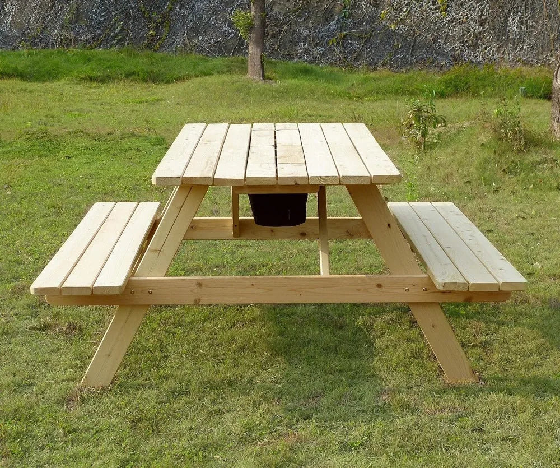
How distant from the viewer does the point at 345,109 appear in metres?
9.17

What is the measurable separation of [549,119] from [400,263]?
616 cm

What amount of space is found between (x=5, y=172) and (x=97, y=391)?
13.0 feet

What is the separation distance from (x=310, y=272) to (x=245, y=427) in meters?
1.63

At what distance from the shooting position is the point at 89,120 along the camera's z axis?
8086 millimetres

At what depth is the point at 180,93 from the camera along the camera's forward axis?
10164 mm

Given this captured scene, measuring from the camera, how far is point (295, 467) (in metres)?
2.26

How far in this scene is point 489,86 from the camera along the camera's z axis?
10.2m

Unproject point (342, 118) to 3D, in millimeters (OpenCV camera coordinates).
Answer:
(838, -1548, 8438)

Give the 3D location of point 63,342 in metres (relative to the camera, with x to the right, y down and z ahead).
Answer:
(-1.07, 0.54, 3.11)

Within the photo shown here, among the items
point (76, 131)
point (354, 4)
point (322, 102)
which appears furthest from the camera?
point (354, 4)

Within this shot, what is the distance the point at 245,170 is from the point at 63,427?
48.7 inches

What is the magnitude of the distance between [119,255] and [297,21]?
12.4 meters

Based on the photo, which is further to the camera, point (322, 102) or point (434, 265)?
point (322, 102)

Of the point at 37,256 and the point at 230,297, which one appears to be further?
the point at 37,256

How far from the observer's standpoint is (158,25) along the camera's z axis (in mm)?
14320

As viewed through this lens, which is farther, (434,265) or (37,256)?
(37,256)

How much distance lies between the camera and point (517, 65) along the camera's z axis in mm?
12367

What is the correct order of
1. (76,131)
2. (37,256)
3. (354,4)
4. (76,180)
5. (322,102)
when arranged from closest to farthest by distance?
(37,256) → (76,180) → (76,131) → (322,102) → (354,4)

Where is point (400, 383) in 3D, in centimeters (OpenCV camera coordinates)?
(53, 66, 279)

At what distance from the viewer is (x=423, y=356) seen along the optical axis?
301 centimetres

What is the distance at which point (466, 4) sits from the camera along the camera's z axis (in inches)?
507

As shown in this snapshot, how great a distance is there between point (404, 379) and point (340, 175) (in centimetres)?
100
